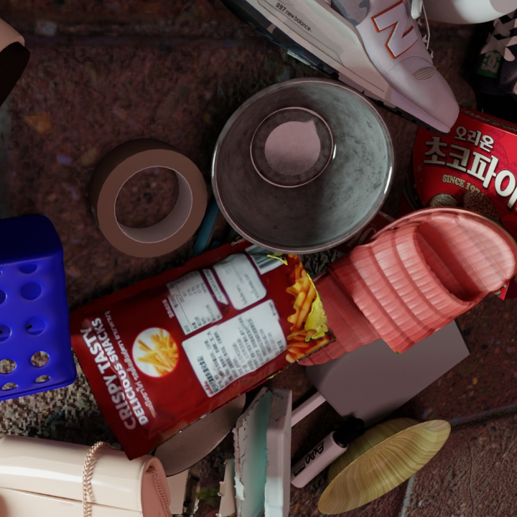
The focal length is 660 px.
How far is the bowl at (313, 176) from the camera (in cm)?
54.5
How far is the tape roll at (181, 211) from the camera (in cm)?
54.2
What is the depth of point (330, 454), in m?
0.738
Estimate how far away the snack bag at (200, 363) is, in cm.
56.0
